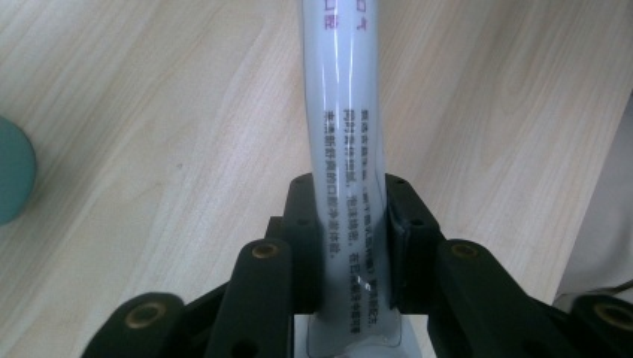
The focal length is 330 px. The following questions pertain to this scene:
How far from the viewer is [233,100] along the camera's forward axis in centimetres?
19.1

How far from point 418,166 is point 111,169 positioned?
0.178 meters

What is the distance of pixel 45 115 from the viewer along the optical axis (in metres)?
0.180

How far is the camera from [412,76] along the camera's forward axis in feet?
0.666

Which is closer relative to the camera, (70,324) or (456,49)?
(70,324)

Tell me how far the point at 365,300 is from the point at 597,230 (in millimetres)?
224

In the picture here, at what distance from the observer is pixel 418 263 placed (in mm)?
74

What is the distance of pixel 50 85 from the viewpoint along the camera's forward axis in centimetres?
18.2

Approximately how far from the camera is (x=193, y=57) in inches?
7.53

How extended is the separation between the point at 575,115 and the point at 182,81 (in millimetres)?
248

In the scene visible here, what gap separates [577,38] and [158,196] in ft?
0.935

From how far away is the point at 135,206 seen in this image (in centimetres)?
18.0

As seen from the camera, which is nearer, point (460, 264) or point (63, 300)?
point (460, 264)

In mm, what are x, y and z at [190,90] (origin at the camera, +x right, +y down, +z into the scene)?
(-74, -52, 189)

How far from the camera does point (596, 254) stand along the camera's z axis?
0.695 ft

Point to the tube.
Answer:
(344,149)

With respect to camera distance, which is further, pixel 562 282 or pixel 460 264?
pixel 562 282

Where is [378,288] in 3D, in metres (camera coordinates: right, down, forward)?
(0.015, 0.026, 0.077)
